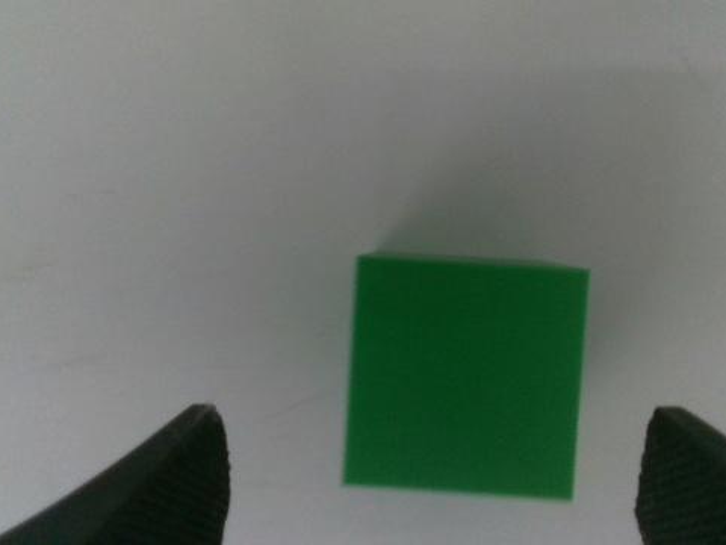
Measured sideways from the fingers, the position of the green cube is 0.3 inches right.
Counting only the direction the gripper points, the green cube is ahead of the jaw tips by 0.9 inches.
